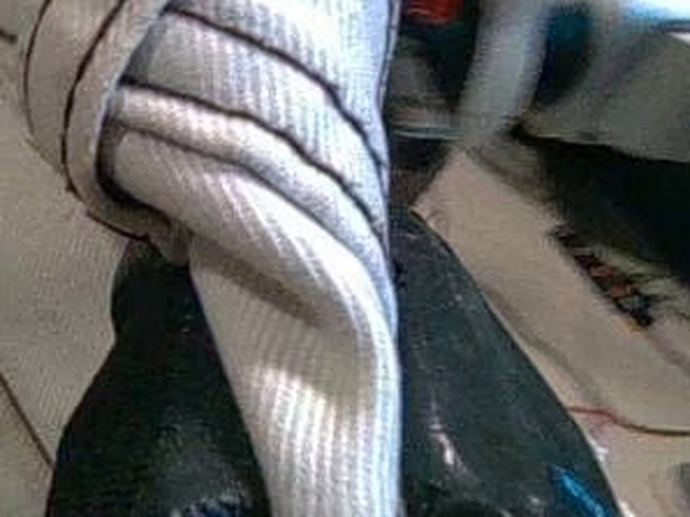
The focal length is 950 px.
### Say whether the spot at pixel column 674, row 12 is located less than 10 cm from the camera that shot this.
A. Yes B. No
B.

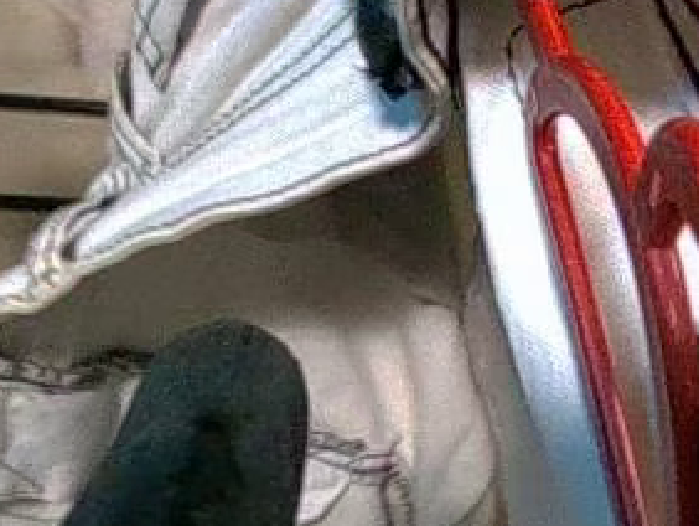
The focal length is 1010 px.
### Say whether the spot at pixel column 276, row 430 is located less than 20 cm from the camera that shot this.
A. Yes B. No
A.

